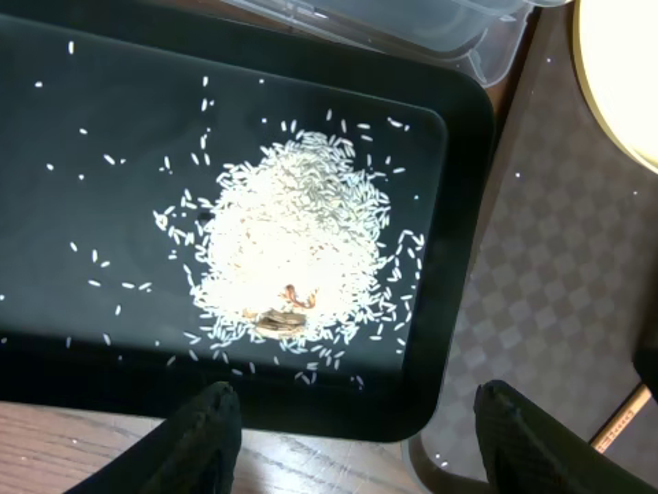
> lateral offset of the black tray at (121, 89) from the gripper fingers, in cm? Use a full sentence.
Relative to the jaws, the side-to-side position of the black tray at (121, 89) is 11.8 cm to the left.
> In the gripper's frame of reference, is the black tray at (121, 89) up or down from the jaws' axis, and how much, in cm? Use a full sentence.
The up/down offset of the black tray at (121, 89) from the tool axis, in the gripper's frame, is 4.6 cm up.
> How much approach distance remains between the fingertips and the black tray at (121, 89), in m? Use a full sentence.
Measured along the approach axis, the fingertips are short of the black tray at (121, 89) by 0.165 m.
